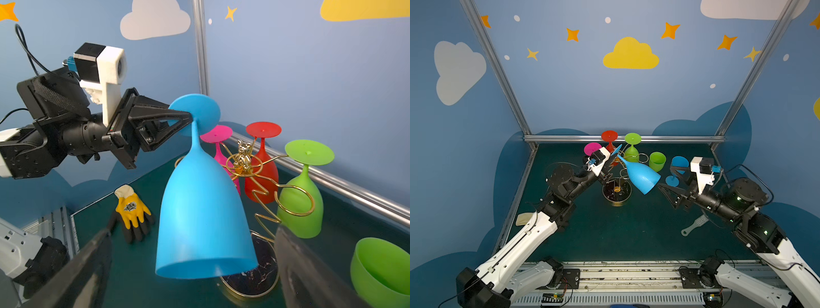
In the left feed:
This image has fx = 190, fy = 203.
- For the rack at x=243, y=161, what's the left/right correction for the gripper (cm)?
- That's 10.3 centimeters right.
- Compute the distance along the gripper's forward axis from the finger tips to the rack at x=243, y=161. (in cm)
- Close to 22.2 centimeters.
